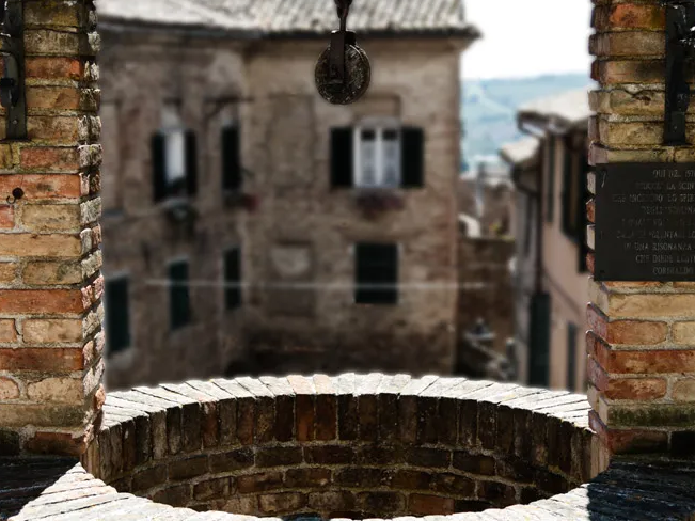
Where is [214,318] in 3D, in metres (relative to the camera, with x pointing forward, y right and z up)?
(20.02, -2.27, -0.99)

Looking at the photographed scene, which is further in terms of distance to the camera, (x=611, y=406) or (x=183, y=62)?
(x=183, y=62)

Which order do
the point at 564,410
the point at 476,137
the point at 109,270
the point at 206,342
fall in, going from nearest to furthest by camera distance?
the point at 564,410, the point at 109,270, the point at 206,342, the point at 476,137

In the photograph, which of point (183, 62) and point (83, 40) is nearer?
point (83, 40)

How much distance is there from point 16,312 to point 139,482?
3.24 ft

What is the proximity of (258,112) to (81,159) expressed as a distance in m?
16.9

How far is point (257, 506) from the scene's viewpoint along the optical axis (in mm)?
5215

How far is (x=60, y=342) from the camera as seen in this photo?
4.10 m

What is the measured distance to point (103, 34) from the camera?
16.1 meters

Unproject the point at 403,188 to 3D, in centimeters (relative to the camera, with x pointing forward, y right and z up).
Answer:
(2057, 97, 126)

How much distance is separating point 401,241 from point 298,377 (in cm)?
1536

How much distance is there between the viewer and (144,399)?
4913 millimetres

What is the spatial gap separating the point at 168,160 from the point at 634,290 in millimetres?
14646

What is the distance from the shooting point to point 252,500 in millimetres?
5190

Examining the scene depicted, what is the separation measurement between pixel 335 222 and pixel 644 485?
56.0 feet

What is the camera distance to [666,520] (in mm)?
3565

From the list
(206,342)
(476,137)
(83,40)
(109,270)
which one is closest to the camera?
(83,40)

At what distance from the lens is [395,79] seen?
20.3 m

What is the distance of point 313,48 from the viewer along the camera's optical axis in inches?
806

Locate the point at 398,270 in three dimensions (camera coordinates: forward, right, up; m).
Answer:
(21.06, 0.91, -0.18)

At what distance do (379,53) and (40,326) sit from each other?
54.6 ft

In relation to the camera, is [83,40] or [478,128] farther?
[478,128]

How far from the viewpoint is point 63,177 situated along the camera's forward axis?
4028mm
